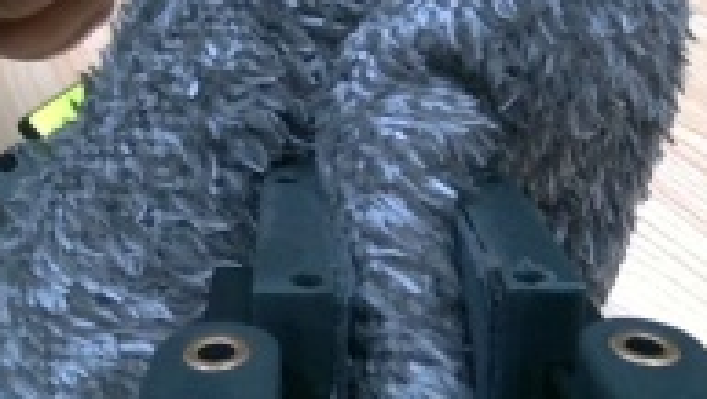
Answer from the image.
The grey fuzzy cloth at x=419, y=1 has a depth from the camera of 8.6cm.
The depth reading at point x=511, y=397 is 7.6cm.
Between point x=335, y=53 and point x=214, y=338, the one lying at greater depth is point x=335, y=53.
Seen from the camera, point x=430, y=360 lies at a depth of 8.1cm.
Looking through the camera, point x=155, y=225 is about 8.6cm away.
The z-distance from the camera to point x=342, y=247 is 8.4cm.
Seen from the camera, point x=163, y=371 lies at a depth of 6.5cm.
